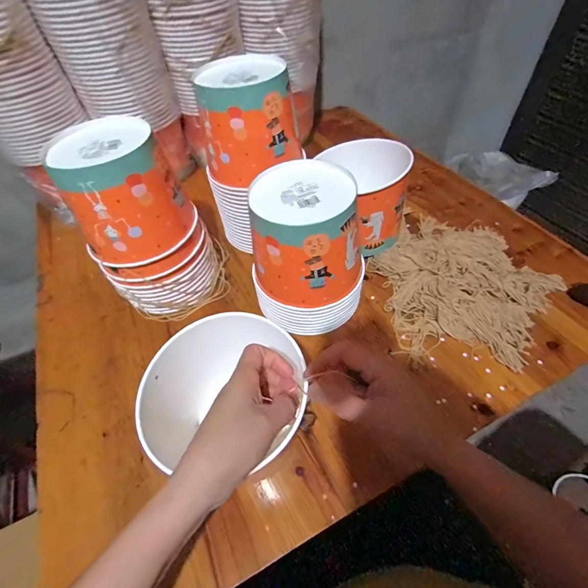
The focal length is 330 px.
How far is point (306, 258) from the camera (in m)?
0.394
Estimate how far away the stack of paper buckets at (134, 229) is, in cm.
49.4
